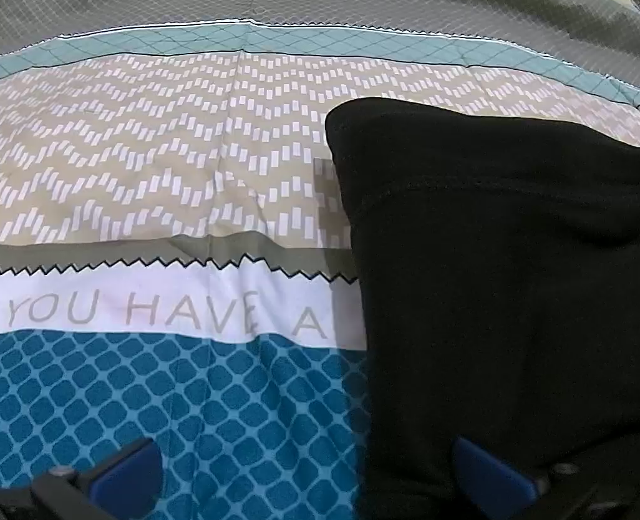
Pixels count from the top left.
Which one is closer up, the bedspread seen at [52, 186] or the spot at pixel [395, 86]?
The closer one is the bedspread seen at [52, 186].
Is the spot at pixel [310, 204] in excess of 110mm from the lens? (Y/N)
Y.
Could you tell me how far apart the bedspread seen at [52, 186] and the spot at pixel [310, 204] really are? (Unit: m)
approx 0.159m
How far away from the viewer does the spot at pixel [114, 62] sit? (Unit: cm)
38.9cm.
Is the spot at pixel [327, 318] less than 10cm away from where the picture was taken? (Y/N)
N.
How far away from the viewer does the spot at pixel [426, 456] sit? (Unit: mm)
132mm.
